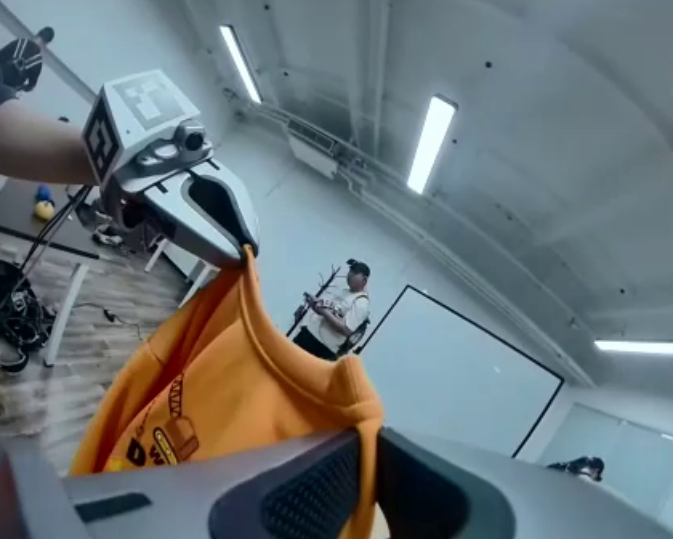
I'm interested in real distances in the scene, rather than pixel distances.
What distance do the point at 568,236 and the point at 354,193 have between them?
3.071 metres

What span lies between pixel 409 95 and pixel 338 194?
193.4 cm

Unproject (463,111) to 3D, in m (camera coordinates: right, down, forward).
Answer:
(1.329, -1.814, 2.296)

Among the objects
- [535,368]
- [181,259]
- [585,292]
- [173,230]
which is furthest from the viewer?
[181,259]

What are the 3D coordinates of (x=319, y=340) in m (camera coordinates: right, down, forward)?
(-0.175, 0.695, 2.313)

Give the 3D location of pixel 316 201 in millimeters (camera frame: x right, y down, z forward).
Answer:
(-345, -1149, 4122)

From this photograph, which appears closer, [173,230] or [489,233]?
[173,230]

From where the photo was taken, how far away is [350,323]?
2.282m

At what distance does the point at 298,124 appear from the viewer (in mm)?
3632

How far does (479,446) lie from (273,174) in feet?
15.633

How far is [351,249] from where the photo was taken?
12.510 feet

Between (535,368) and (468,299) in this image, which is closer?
(535,368)

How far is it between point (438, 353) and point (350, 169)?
9.998 feet

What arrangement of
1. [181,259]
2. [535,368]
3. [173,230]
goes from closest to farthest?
[173,230], [535,368], [181,259]

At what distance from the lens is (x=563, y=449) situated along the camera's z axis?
6.539ft

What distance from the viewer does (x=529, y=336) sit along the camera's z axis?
2933 millimetres

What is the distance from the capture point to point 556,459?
1962 mm

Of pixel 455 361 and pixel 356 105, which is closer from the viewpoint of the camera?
pixel 455 361

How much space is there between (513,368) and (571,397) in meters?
3.557

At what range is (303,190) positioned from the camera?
4.211m

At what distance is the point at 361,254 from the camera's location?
3777 mm

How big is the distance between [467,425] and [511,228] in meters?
3.141

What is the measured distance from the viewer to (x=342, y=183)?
417.0 cm
